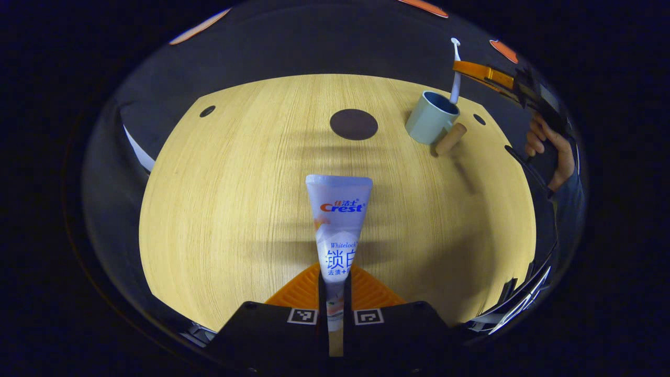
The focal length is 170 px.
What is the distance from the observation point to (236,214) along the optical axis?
20.8 cm

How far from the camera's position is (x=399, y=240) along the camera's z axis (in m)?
0.200

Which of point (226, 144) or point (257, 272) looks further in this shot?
point (226, 144)

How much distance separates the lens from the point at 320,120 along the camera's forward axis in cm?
27.3

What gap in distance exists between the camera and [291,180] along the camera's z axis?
0.229m

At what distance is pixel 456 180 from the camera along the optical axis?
23.6cm

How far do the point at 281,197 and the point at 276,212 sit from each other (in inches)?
0.94

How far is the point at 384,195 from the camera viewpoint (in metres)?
0.223

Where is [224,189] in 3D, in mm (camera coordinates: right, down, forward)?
(-172, -4, 223)

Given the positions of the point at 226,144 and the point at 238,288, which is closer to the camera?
the point at 238,288

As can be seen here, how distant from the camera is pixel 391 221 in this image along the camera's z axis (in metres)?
0.210

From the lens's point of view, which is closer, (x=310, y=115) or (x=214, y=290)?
(x=214, y=290)

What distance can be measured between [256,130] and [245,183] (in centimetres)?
11.9

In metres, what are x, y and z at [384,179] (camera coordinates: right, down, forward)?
(0.073, -0.020, 0.232)

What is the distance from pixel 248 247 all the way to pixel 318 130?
0.231m

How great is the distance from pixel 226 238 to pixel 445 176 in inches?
14.22

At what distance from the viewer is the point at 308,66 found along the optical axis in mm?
317
